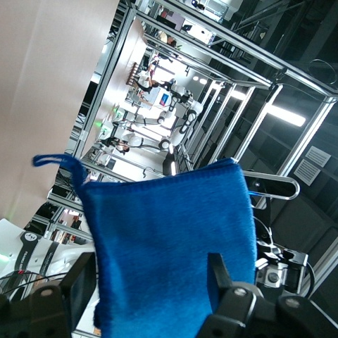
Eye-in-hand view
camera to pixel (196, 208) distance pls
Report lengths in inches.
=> about 6.8 inches
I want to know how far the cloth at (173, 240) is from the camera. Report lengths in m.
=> about 0.165 metres
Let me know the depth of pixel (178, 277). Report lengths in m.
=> about 0.164 metres
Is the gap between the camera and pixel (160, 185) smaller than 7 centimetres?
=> no
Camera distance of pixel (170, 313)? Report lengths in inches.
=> about 6.3 inches
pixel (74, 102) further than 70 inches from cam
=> no
